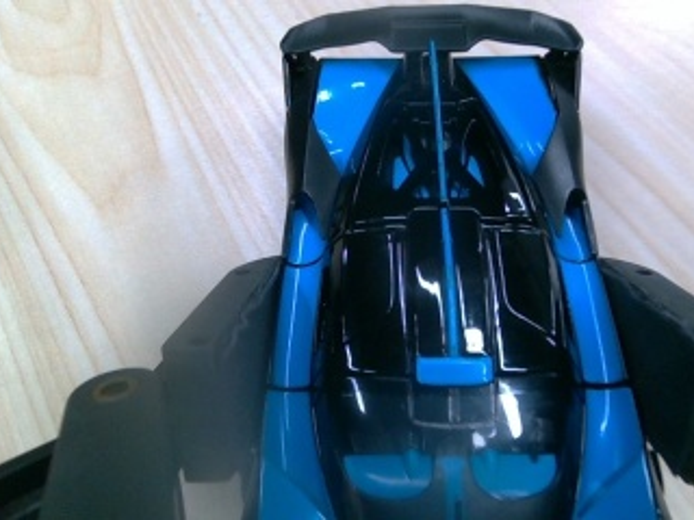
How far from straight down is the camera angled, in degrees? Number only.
25

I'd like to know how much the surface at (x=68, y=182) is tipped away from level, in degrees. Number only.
0

